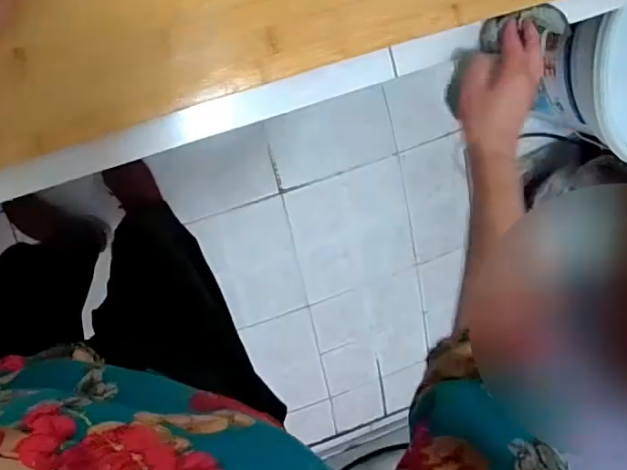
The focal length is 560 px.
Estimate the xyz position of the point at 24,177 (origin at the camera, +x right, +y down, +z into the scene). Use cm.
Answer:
(-22.3, -4.2, 39.3)

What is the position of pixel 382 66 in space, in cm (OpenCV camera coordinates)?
(6.6, -14.6, 48.3)

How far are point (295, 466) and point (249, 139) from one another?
102.2 centimetres

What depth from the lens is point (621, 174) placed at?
117.5 cm

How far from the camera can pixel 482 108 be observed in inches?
18.40

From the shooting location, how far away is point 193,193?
120.6 centimetres

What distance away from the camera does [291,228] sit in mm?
1307

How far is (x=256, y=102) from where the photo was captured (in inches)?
17.64

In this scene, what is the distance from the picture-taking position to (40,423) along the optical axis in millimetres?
221

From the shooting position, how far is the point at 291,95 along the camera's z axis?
458mm

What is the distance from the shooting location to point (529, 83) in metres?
0.48

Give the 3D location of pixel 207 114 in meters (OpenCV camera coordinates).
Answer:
(-0.083, -0.096, 0.434)

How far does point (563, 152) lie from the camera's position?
1.32m
